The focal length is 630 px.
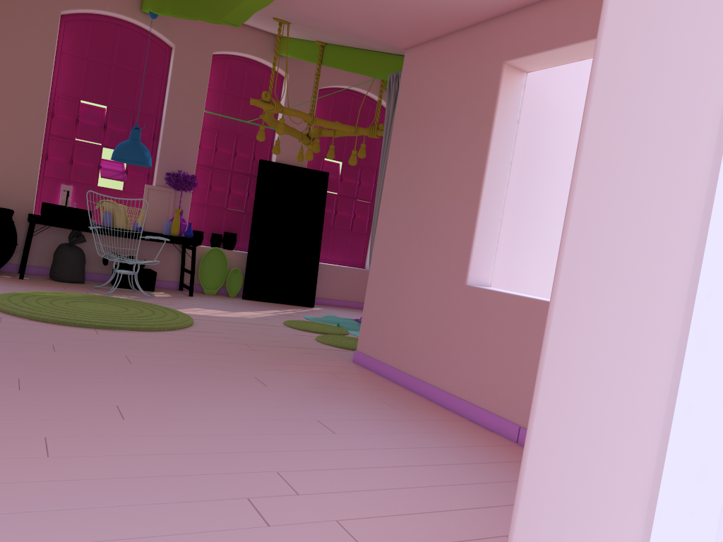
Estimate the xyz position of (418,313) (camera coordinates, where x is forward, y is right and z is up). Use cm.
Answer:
(510, 46, -29)

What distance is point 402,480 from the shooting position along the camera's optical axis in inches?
119

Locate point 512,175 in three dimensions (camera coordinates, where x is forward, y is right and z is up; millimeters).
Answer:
(4818, 1165, 792)

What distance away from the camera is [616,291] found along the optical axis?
2.94 ft

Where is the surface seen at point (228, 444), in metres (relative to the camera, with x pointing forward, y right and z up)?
(3.12, -0.66, -0.83)

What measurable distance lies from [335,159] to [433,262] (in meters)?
6.12

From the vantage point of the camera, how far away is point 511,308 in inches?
165

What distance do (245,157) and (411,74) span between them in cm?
492

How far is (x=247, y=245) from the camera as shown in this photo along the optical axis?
10155 mm

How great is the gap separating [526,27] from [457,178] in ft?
3.84

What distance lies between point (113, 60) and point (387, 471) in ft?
26.0

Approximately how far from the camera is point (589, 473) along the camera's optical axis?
2.95ft

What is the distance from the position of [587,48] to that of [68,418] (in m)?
3.73

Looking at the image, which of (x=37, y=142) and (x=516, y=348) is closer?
(x=516, y=348)

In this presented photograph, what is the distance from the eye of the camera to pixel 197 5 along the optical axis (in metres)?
5.73

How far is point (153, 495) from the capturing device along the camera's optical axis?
241cm

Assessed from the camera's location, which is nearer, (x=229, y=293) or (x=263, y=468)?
(x=263, y=468)

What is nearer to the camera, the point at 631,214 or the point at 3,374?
the point at 631,214

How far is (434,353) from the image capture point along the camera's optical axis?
4850 mm

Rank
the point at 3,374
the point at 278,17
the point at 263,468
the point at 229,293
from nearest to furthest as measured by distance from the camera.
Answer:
the point at 263,468 < the point at 3,374 < the point at 278,17 < the point at 229,293

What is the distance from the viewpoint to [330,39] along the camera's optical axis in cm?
722

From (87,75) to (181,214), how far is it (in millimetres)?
2282

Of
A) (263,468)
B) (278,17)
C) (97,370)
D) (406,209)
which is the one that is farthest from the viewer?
(278,17)
